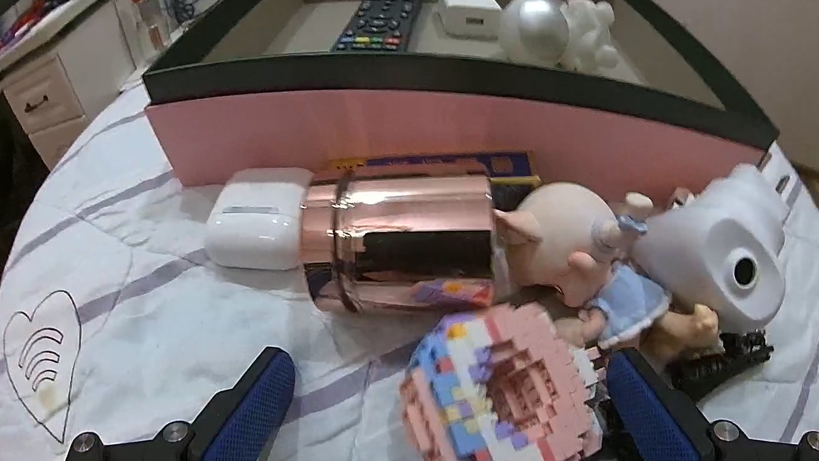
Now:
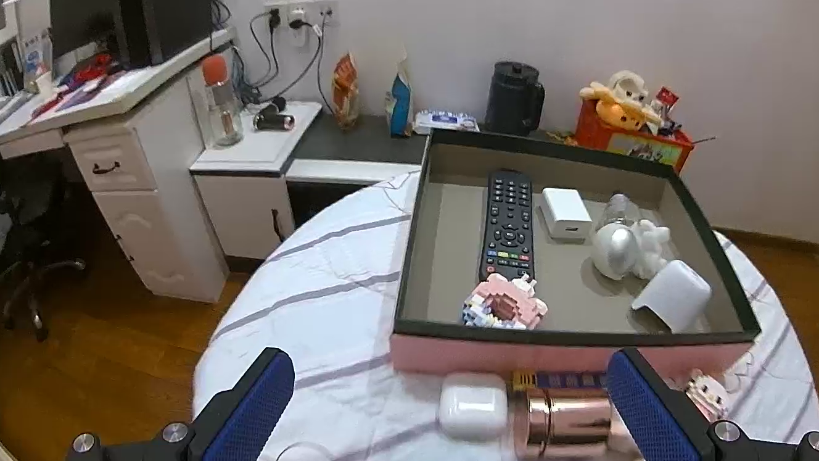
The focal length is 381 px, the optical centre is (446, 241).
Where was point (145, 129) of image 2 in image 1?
[70, 55]
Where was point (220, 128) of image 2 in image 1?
[149, 45]
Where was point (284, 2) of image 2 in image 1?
out of view
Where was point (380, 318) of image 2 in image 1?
hidden
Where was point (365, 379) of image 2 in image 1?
[143, 200]
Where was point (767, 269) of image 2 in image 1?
hidden
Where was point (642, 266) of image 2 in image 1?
[578, 55]
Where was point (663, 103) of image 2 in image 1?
out of view
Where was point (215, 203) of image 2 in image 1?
hidden
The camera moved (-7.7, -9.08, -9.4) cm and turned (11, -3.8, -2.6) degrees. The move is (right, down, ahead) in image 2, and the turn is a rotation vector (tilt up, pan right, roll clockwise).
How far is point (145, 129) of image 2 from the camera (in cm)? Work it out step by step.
Same point in image 1: (70, 55)
Lens distortion: too large to triangulate
Depth ≈ 65.5 cm
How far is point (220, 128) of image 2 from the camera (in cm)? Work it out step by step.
Same point in image 1: (149, 45)
Lens distortion: too large to triangulate
Depth ≈ 90.0 cm
